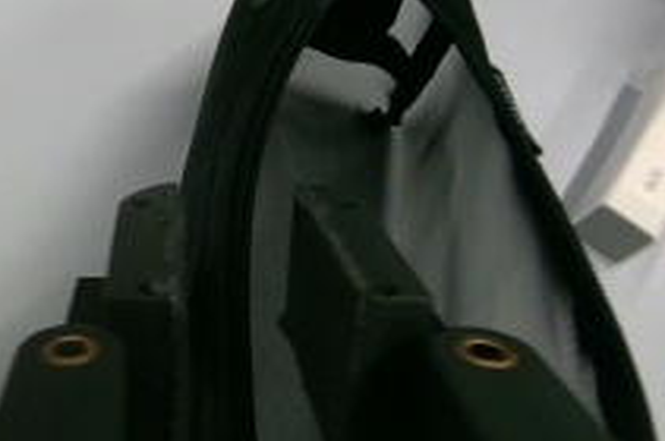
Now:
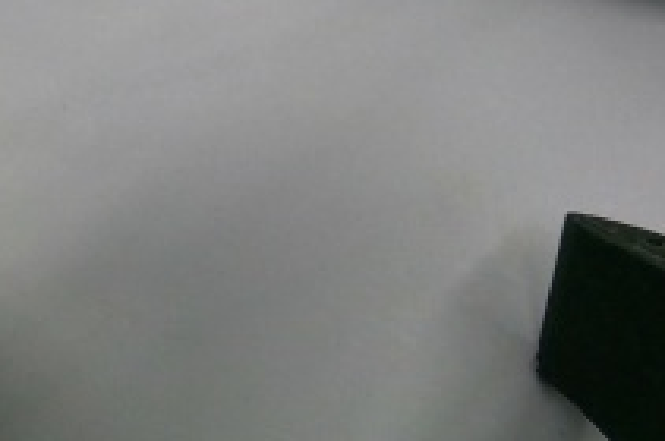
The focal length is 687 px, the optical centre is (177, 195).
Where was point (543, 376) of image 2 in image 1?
on the gripper
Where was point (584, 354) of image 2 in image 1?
on the gripper
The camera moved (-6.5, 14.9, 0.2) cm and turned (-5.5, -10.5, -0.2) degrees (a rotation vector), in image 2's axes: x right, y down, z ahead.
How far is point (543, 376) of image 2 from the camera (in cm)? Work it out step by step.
Same point in image 1: it moves with the camera, so can't triangulate
Depth ≈ 8.8 cm
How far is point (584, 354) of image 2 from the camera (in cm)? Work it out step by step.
Same point in image 1: it moves with the camera, so can't triangulate
Depth ≈ 8.1 cm
